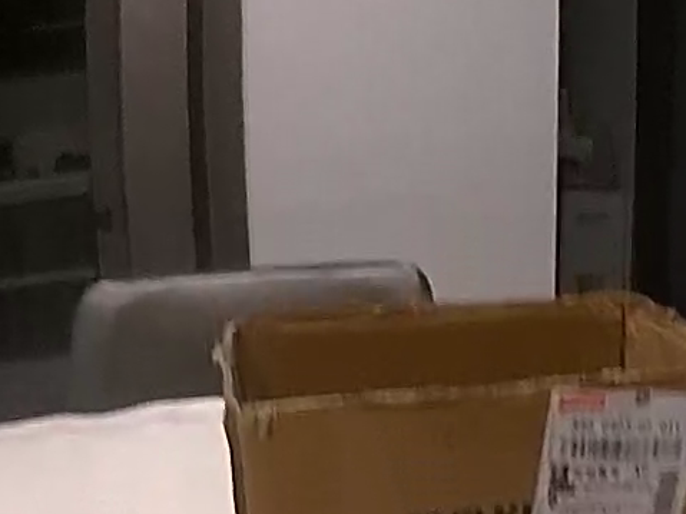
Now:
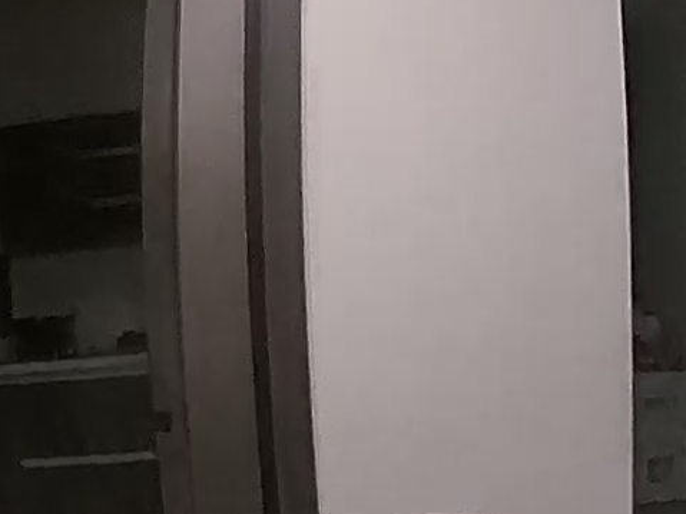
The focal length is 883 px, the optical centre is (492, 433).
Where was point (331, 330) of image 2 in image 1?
[266, 124]
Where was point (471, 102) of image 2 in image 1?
out of view
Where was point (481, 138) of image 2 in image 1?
out of view
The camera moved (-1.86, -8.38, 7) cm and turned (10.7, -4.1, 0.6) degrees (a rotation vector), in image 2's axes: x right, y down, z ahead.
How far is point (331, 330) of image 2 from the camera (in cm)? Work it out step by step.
Match in image 1: (266, 124)
Lens distortion: too large to triangulate
Depth ≈ 147.8 cm
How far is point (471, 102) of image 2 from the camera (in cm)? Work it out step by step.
Match in image 1: out of view, so can't triangulate
Depth ≈ 145.9 cm
